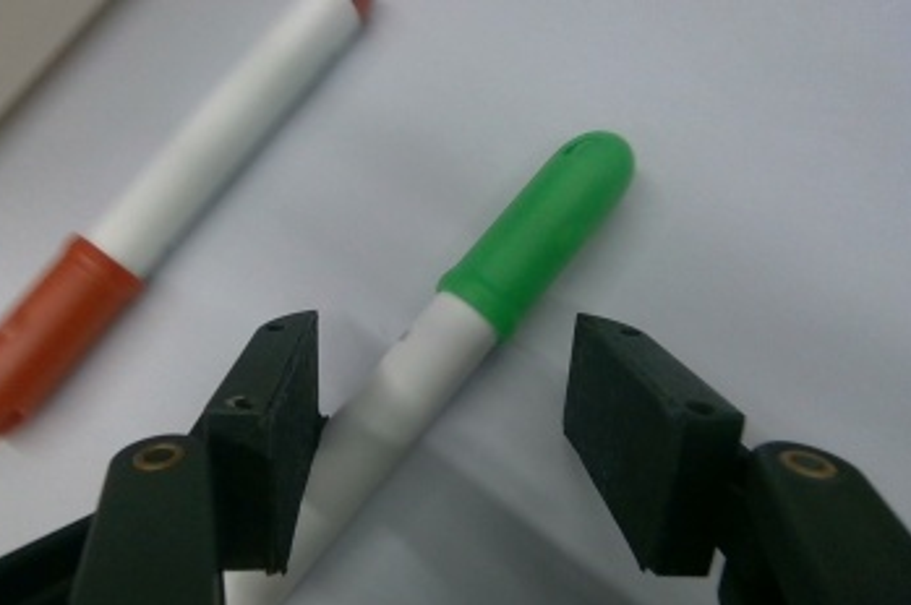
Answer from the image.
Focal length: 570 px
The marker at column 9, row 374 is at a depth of 109 millimeters.
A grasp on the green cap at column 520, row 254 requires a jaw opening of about 15 millimeters.
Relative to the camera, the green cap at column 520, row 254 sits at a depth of 106 millimeters.
